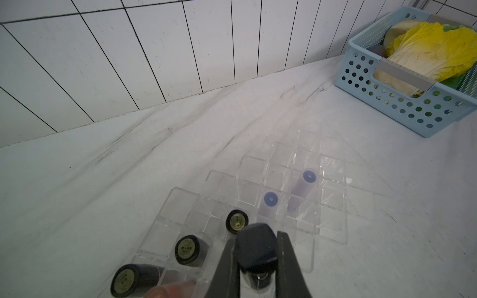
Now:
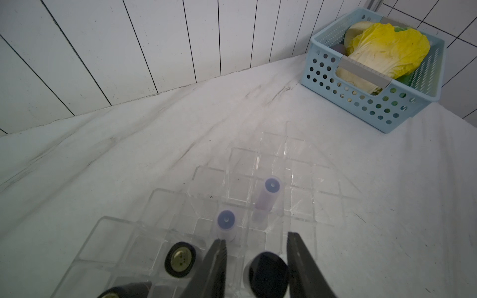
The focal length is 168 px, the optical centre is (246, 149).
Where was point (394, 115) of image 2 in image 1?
[436, 119]
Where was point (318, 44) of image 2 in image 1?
[356, 46]
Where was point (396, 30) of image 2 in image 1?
[445, 29]
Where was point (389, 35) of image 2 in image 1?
[436, 35]
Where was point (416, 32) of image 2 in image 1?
[470, 31]
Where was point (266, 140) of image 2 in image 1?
[300, 137]
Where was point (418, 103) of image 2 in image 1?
[466, 107]
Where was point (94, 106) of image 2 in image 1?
[153, 102]
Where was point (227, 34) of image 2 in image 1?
[266, 38]
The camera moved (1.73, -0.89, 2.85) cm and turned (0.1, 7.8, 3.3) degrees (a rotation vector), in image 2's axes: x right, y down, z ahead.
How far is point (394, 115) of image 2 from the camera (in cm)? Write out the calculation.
Match in image 1: (436, 119)
Lens distortion: small
With the camera's turn undone = (436, 119) rotated by (-0.1, -7.8, -3.3) degrees = (389, 114)
Parallax in x = 389 - 394 = -5 px, too small to triangulate
Estimated depth: about 27.3 cm
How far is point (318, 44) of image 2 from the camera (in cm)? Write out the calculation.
Match in image 1: (356, 46)
Lens distortion: small, but non-square pixels can throw off triangulation
Estimated depth: about 28.2 cm
